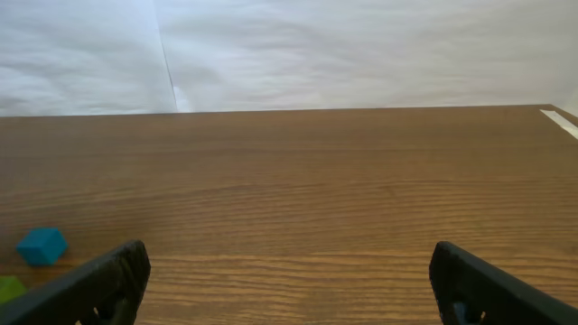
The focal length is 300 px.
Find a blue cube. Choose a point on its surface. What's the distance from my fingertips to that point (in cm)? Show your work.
Where the fingertips would meet: pixel (288, 256), depth ≈ 9.9 cm
Blue cube: pixel (41, 245), depth ≈ 29.8 cm
Ahead = object depth - fingertip depth = 29.8 - 9.9 = 19.9 cm
Right of the fingertips ≈ -24.9 cm
Down from the fingertips ≈ 5.0 cm
Total distance = sqrt(ahead^2 + right^2 + down^2) = sqrt(19.9^2 + (-24.9)^2 + 5.0^2) = 32.3 cm
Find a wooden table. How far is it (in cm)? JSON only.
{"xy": [343, 181], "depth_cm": 41.8}
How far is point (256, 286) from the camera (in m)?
0.28
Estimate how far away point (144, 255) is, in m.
0.10
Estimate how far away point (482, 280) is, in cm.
7.3
